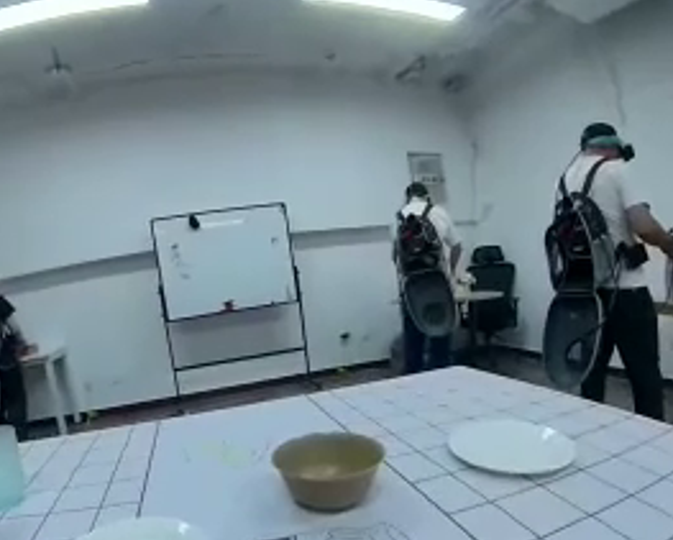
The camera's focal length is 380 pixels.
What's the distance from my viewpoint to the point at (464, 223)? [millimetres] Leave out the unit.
4660
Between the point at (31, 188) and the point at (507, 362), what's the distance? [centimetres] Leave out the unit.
484
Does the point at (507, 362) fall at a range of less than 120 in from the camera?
no
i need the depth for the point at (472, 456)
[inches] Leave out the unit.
17
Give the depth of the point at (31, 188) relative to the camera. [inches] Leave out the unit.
112
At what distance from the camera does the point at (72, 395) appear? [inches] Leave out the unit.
113
